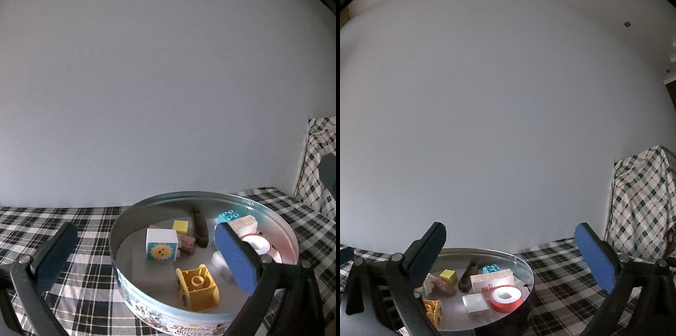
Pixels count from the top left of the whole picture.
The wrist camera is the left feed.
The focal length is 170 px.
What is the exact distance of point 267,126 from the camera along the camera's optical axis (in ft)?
1.538

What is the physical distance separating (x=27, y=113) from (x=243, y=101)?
0.593m

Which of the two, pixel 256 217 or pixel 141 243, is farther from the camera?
pixel 256 217

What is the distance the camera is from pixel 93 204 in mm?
389

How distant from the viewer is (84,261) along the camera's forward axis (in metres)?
0.205

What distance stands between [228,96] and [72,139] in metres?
0.423

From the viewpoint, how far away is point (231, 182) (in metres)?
0.475

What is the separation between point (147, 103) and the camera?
371 millimetres

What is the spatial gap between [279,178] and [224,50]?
1.588ft

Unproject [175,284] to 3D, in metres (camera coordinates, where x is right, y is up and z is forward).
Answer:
(0.013, -0.133, 0.158)

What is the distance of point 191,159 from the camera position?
426mm

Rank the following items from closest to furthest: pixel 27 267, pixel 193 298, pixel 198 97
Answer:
1. pixel 27 267
2. pixel 193 298
3. pixel 198 97

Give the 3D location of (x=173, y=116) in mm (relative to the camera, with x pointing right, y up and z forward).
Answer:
(16, 125, 392)

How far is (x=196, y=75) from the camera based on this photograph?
0.379m

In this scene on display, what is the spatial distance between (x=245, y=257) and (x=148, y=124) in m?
0.357

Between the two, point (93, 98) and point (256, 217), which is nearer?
point (256, 217)

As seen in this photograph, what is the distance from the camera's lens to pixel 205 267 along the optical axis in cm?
15.6

